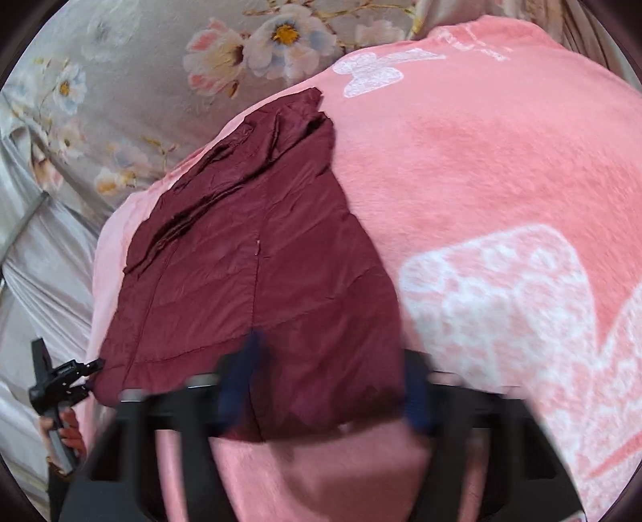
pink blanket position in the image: <501, 181>
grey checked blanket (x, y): No grey checked blanket in this image
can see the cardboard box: False
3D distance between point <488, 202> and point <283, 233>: 5.8 inches
